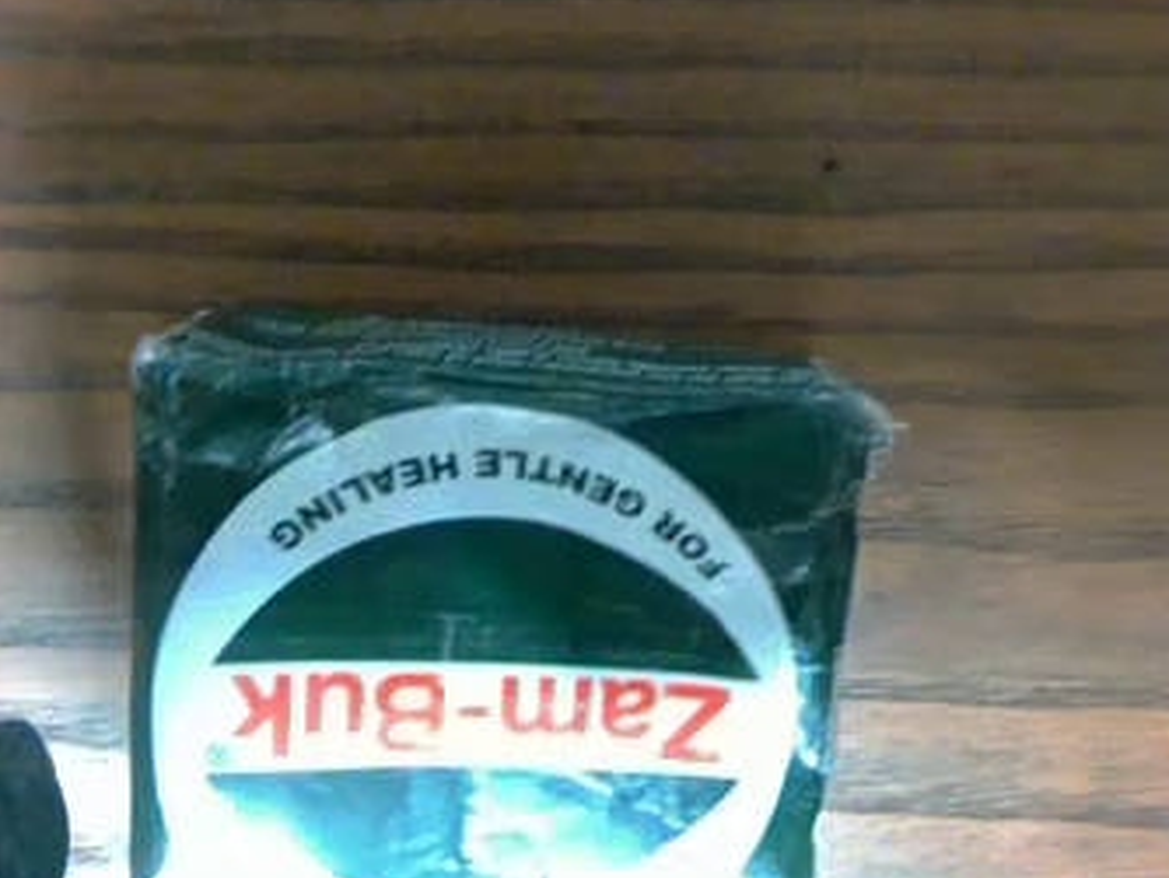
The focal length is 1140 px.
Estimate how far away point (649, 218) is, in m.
0.12
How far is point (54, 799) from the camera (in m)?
0.10
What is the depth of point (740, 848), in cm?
10.1
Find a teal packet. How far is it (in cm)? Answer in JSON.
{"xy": [498, 526], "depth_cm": 9.6}
